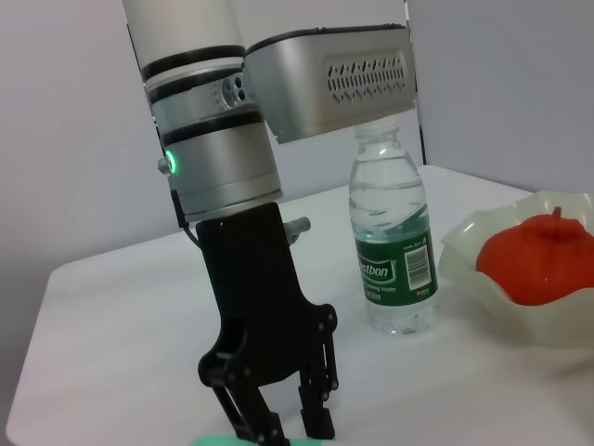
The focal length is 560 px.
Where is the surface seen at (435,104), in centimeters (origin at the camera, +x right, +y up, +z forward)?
(20.2, 18.3, 86.1)

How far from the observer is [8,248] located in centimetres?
77.5

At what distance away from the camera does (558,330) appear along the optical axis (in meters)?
0.38

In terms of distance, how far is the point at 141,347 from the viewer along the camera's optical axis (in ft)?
1.71

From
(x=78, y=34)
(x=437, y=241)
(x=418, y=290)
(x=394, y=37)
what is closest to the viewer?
(x=394, y=37)

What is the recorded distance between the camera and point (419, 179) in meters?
0.42

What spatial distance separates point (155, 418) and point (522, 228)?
1.031 feet

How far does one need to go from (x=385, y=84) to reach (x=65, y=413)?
0.35 metres

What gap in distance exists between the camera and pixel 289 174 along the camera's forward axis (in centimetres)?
88.0

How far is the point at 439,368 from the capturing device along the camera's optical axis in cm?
40.6

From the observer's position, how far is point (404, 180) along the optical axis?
407mm

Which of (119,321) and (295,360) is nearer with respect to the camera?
(295,360)

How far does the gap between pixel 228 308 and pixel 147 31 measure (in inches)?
5.65

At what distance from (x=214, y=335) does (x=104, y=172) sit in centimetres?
38.0

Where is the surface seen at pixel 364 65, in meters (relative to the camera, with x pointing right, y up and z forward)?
(0.028, 0.074, 0.263)

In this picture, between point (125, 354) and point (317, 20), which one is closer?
point (125, 354)

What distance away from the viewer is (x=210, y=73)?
0.28 m

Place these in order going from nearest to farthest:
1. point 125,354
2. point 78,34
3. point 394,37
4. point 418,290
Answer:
point 394,37, point 418,290, point 125,354, point 78,34

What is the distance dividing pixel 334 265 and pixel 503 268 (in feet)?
0.72

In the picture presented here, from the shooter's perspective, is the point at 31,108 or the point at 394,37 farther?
the point at 31,108

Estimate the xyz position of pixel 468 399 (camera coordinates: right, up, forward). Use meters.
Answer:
(0.107, -0.114, 0.369)

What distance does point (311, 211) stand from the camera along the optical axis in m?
0.82

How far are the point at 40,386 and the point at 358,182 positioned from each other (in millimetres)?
324
